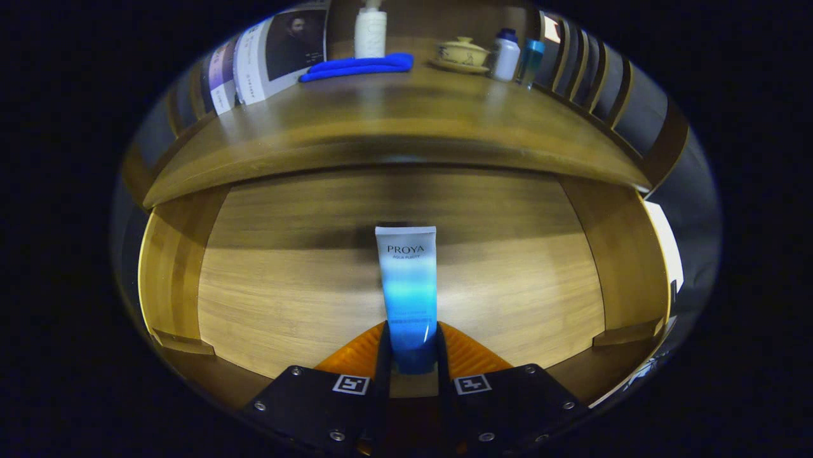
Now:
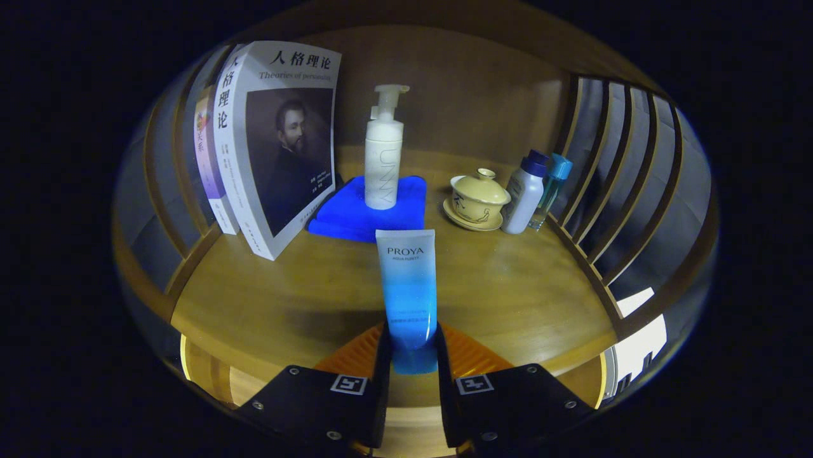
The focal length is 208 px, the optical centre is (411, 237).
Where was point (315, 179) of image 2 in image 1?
[310, 55]
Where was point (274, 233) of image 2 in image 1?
[271, 78]
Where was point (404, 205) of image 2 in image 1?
[393, 58]
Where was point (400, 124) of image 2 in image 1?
[384, 13]
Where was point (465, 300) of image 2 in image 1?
[459, 92]
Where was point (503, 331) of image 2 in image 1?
[509, 112]
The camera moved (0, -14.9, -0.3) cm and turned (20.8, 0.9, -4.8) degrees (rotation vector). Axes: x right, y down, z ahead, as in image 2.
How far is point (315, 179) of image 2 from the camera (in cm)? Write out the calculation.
Same point in image 1: (310, 55)
Lens distortion: too large to triangulate
Depth ≈ 23.2 cm
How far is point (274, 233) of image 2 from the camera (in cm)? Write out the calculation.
Same point in image 1: (271, 78)
Lens distortion: too large to triangulate
Depth ≈ 17.7 cm
